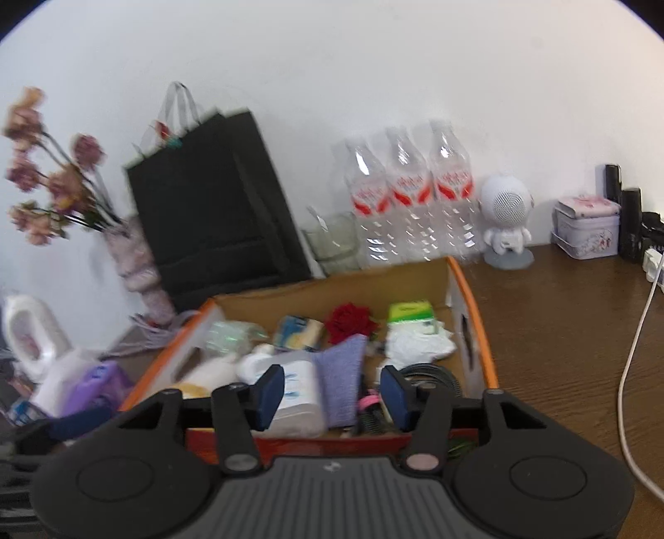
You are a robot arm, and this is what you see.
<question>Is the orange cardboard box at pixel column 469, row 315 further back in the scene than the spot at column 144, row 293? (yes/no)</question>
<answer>No.</answer>
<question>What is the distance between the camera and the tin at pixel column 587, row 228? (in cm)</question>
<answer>I'd estimate 33.3 centimeters.</answer>
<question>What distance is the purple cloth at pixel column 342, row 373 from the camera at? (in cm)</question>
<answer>That's 28.4 centimeters.</answer>
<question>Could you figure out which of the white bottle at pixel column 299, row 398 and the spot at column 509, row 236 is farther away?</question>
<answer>the spot at column 509, row 236</answer>
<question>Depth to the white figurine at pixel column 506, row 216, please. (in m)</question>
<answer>About 0.374 meters from the camera.</answer>
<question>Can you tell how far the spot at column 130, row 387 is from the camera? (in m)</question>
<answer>I'd say 0.366 meters.</answer>
